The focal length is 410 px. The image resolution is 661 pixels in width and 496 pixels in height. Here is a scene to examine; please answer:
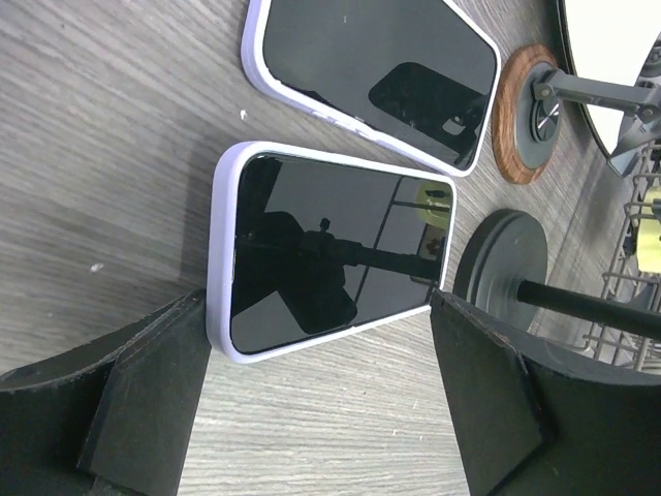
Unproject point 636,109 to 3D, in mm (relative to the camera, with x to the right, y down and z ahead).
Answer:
(172, -80, 226)

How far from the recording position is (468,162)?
9.09 inches

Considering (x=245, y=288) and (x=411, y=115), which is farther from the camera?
(x=411, y=115)

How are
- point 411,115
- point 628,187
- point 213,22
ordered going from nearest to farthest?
point 213,22, point 411,115, point 628,187

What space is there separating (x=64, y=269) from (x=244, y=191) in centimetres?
5.8

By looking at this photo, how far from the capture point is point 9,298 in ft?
0.371

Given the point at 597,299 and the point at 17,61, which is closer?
the point at 17,61

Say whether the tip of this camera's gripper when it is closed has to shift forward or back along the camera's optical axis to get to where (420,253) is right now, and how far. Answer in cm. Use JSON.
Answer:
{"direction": "forward", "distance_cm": 5.8}

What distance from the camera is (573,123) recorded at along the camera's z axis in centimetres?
34.2

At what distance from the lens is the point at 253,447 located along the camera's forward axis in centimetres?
18.1

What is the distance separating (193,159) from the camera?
139mm

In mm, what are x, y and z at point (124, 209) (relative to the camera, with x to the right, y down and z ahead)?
(-66, -13, 128)

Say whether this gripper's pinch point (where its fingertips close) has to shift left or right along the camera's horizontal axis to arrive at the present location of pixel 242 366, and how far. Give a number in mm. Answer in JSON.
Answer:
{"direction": "left", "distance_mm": 34}

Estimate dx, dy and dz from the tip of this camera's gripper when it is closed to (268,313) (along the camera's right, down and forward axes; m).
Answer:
(-0.020, 0.005, -0.002)

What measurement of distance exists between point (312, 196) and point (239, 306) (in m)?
0.048

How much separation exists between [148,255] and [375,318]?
104 millimetres

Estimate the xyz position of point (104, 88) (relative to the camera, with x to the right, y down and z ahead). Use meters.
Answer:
(-0.067, -0.048, 0.118)

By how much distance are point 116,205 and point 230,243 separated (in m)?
0.037

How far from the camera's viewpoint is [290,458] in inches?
7.78

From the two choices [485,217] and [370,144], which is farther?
[485,217]

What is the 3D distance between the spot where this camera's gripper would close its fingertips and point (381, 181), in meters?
0.060

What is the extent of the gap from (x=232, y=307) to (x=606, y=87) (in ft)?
0.824

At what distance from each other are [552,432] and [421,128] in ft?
0.516

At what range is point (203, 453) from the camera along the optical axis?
0.540ft

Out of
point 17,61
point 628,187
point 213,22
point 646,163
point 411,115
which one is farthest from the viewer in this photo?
point 628,187

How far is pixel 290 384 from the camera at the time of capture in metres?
0.188

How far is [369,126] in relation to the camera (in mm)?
177
